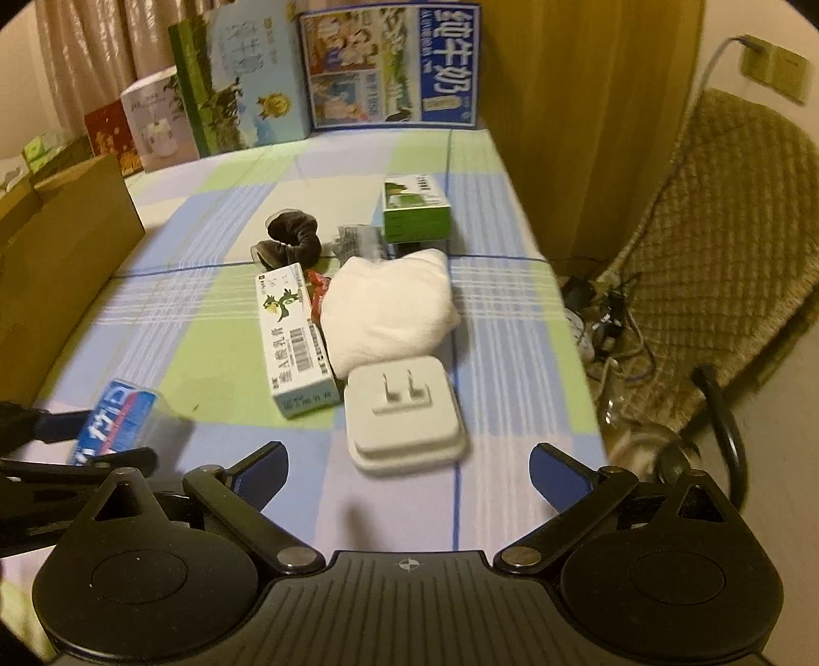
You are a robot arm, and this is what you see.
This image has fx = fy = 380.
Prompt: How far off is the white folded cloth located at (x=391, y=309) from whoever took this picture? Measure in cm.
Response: 23.6 centimetres.

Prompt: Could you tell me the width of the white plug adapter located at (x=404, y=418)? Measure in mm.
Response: 62 millimetres.

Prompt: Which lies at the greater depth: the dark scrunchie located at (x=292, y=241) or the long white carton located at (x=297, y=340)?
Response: The dark scrunchie.

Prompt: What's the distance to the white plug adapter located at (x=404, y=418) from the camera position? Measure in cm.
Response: 20.2 centimetres.

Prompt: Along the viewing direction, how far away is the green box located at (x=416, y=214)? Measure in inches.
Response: 11.8 inches.

